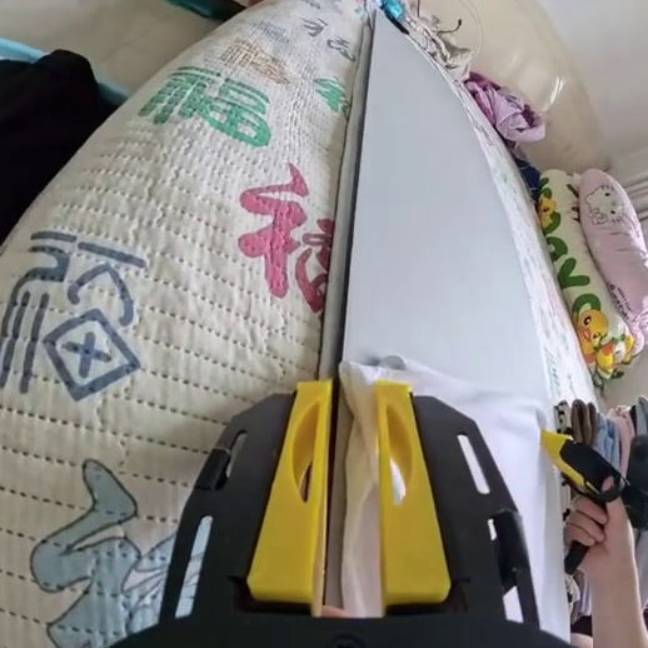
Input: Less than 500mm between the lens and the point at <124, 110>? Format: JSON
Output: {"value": true}
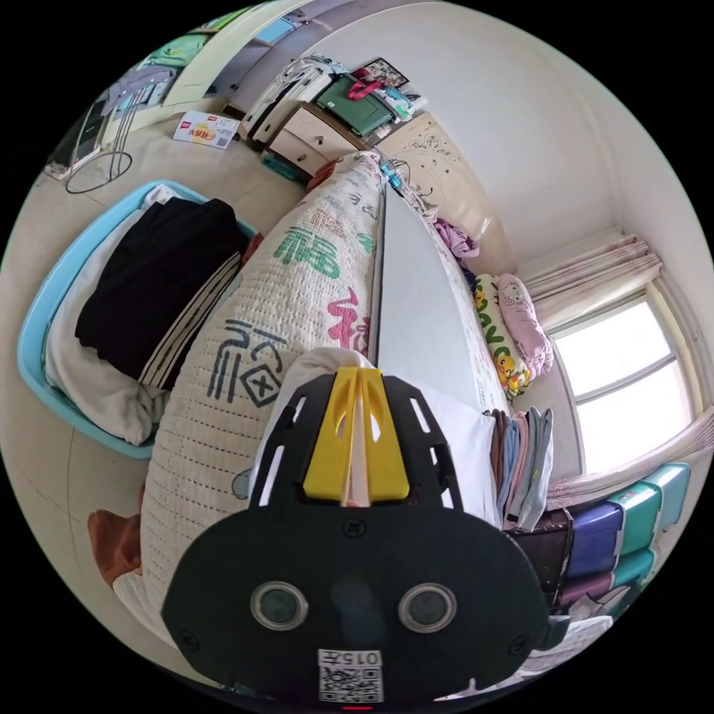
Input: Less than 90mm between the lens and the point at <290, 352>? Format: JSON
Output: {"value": false}
